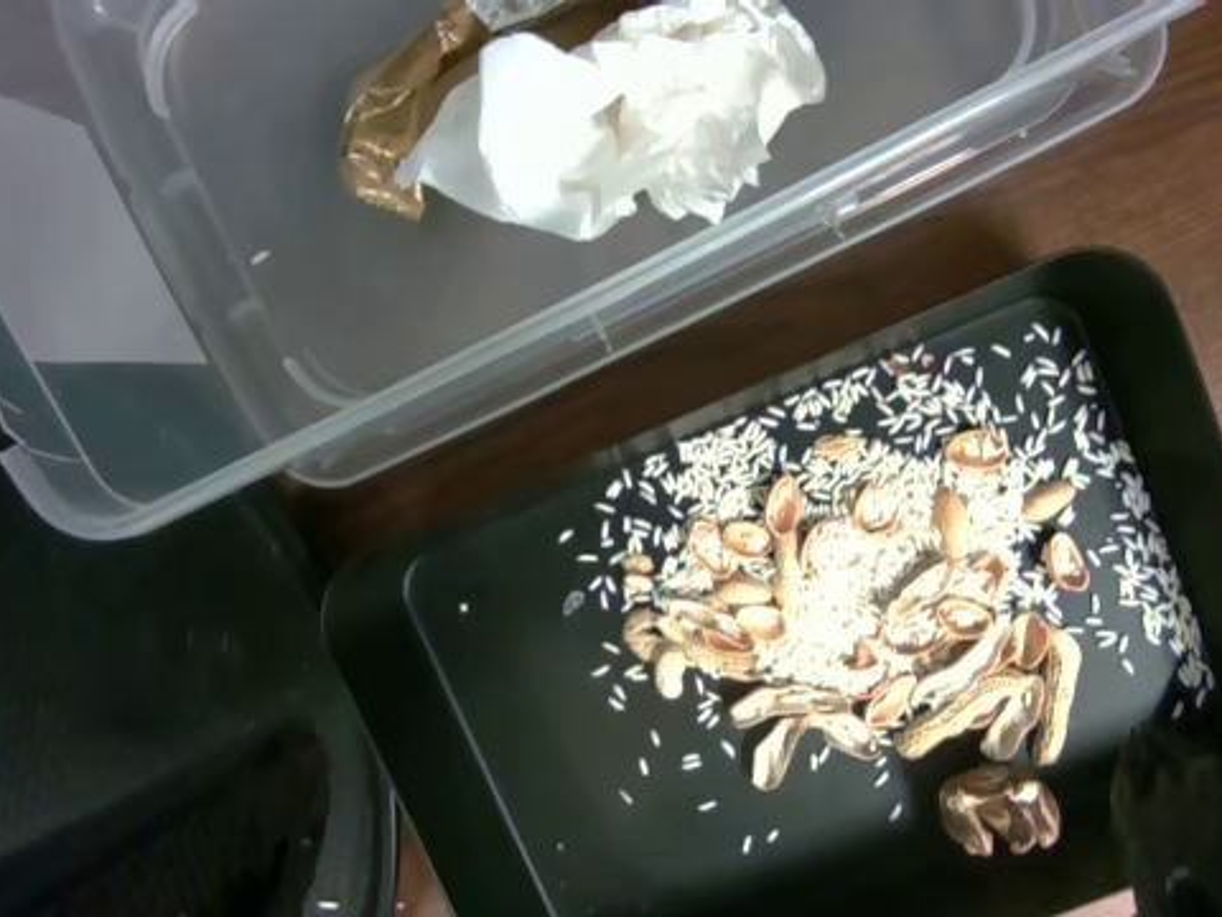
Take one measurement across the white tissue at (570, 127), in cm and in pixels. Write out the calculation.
Actual size: about 11.3 cm
Edges: (417, 149), (823, 93)
Apparent size = sqrt((823 - 417)^2 + (149 - 93)^2) = 410 px
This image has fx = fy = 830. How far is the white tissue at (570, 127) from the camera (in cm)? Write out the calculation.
Distance from the camera = focal length * actual size / apparent size = 830 * 11.3 / 410 = 22.9 cm
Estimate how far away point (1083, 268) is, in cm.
25.3
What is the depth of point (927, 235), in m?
0.277
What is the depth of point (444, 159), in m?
0.226
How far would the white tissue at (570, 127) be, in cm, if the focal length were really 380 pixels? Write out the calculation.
Distance from the camera = focal length * actual size / apparent size = 380 * 11.3 / 410 = 10.5 cm
